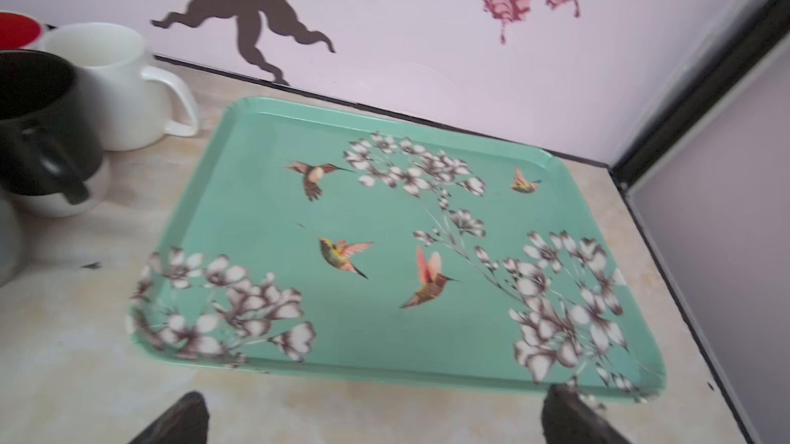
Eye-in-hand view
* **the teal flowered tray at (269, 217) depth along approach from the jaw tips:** 23.7 centimetres
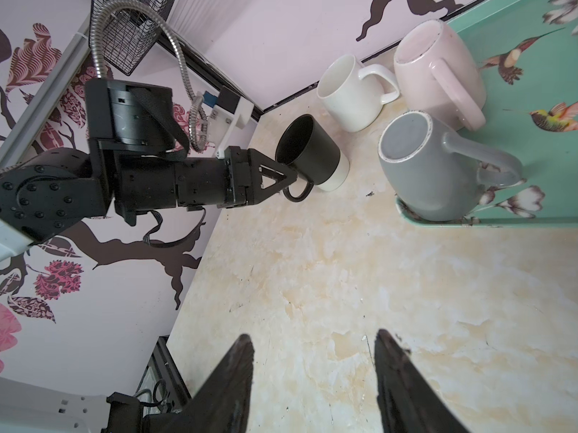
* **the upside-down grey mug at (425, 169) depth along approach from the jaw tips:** 14.1 centimetres
